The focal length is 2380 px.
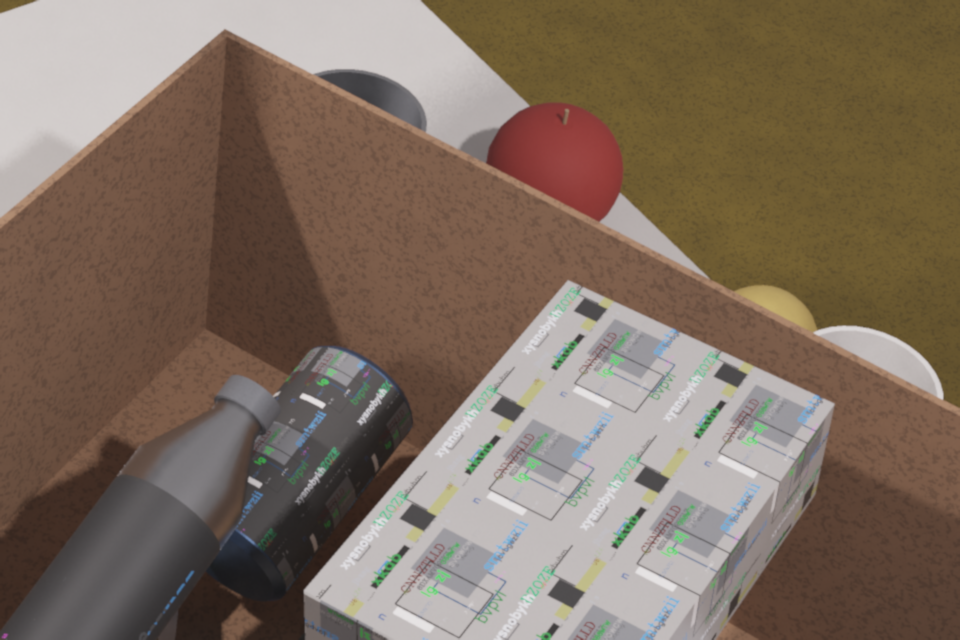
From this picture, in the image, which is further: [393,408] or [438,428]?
[438,428]

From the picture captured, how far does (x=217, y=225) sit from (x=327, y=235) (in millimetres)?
77

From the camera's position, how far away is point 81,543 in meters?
1.084

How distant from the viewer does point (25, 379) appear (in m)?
1.184

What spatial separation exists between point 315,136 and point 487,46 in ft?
5.688

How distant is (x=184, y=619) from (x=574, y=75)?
1770mm

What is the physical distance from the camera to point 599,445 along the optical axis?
3.395ft

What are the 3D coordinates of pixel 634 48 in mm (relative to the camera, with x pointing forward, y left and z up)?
(2958, -192, 338)

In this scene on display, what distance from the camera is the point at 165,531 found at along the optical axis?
108.5 cm

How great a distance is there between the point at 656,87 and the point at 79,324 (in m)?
1.778

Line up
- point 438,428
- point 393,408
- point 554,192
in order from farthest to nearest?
point 554,192 > point 438,428 > point 393,408

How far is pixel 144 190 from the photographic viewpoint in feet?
3.939

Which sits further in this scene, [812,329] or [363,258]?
[812,329]

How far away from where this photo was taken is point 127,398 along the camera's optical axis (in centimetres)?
130.6

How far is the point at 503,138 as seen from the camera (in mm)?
1413

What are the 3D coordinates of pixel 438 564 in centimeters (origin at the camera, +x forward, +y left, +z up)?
(98.7, 1.7, -10.1)

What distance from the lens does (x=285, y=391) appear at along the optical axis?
3.928 ft

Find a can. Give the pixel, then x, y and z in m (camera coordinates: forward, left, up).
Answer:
(311, 468), at (1.168, 0.083, -0.073)
